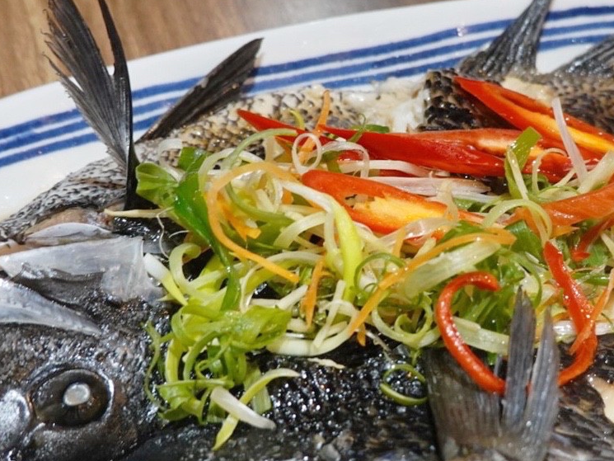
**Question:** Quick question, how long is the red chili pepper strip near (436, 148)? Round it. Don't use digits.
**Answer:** ten centimetres

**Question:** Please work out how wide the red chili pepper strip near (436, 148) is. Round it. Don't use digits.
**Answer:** one centimetre

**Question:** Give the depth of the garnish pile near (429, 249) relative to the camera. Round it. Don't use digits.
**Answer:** thirty centimetres

